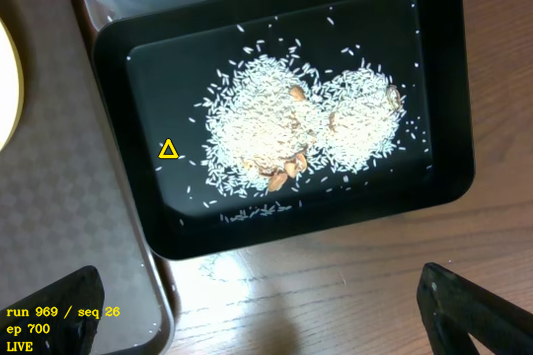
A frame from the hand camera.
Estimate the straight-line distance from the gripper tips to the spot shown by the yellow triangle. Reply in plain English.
Close to 0.209 metres.
